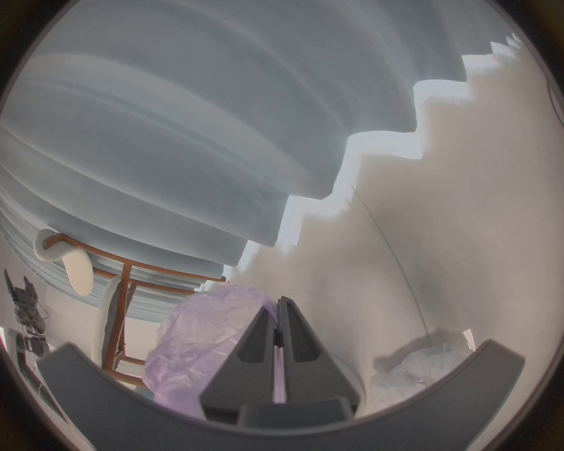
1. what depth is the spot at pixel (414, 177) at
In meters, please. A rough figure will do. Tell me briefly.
About 0.20 meters from the camera.
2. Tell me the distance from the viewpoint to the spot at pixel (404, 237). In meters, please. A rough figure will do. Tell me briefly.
About 0.19 meters from the camera.
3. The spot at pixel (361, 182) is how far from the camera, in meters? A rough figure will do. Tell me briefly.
Somewhere near 0.28 meters.
